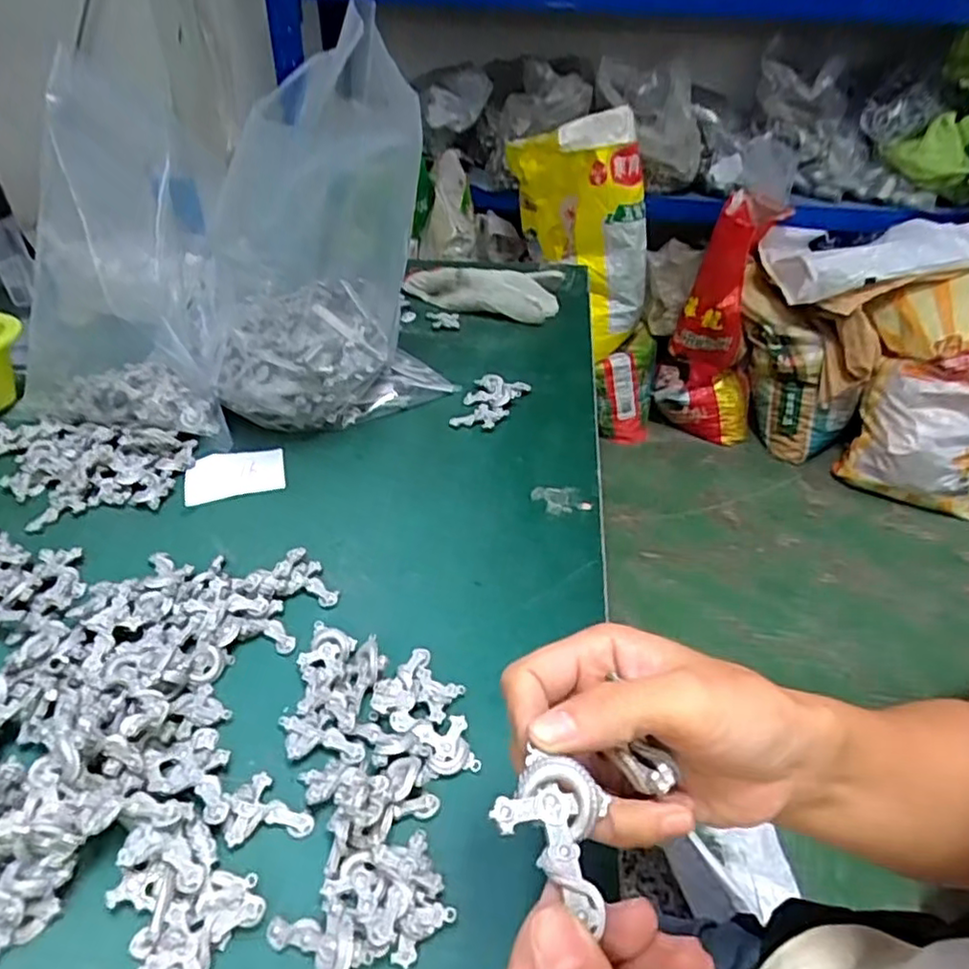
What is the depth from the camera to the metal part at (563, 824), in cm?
18.0
